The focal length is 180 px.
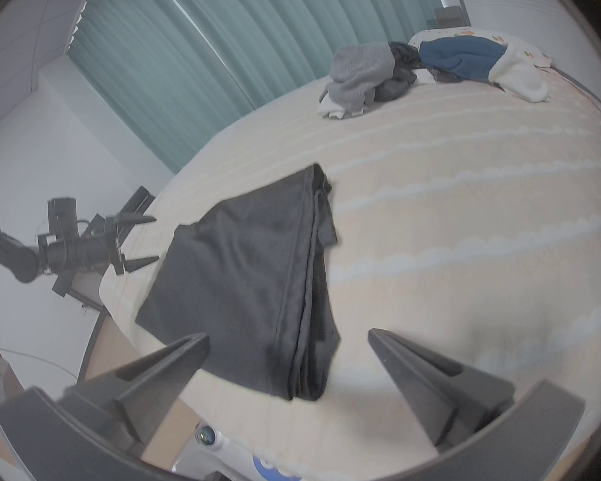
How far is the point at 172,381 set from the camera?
0.168 feet

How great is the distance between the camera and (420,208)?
150 millimetres

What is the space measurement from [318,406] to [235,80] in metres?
1.911

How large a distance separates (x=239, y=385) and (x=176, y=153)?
2645 millimetres

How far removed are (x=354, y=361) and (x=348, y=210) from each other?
0.137 meters

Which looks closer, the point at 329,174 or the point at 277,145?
the point at 329,174

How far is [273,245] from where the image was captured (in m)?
0.185

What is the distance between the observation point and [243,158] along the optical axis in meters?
0.458

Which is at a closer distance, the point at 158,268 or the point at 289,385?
the point at 289,385

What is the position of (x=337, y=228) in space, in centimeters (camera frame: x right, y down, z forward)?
(3.7, -1.2, 18.0)

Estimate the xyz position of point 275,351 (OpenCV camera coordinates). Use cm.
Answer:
(-1.7, 8.2, 12.1)

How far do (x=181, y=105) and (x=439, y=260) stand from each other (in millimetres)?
2264

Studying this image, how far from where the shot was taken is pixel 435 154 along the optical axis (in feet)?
0.576

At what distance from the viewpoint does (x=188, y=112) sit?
1.441 m

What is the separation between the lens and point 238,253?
0.647ft

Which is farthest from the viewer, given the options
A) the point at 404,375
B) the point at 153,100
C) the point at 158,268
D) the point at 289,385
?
the point at 153,100

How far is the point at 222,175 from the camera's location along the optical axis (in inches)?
18.21

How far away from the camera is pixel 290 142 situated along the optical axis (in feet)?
1.226

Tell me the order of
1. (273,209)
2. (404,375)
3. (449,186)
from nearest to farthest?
(404,375) < (449,186) < (273,209)

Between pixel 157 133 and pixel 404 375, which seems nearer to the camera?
pixel 404 375

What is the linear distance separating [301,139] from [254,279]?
1.035ft

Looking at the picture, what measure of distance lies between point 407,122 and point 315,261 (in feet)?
0.859

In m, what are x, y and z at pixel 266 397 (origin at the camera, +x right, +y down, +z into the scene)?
(-0.023, 0.117, 0.110)
